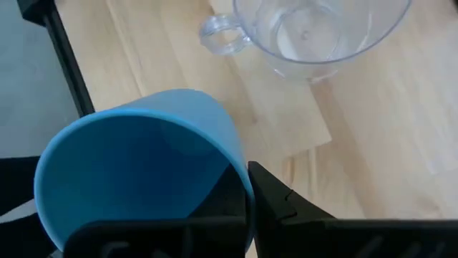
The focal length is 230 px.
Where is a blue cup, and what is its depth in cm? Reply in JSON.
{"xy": [134, 163], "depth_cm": 13.4}
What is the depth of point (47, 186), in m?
0.083
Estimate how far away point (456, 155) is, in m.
0.157
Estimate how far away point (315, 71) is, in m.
0.179
